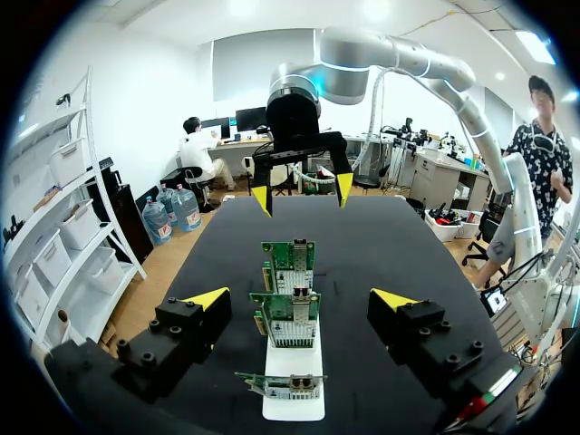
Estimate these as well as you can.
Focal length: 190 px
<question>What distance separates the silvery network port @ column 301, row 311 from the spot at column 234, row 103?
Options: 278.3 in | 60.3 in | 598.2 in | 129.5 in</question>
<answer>129.5 in</answer>
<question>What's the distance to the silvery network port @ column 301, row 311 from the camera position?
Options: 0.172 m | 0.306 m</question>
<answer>0.172 m</answer>
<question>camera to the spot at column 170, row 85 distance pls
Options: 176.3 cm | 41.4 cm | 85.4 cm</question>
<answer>176.3 cm</answer>
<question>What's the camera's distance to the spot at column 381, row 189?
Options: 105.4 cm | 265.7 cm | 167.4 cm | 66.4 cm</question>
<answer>265.7 cm</answer>
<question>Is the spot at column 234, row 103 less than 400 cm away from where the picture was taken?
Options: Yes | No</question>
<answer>Yes</answer>
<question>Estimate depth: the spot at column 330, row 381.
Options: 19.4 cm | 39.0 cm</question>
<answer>19.4 cm</answer>
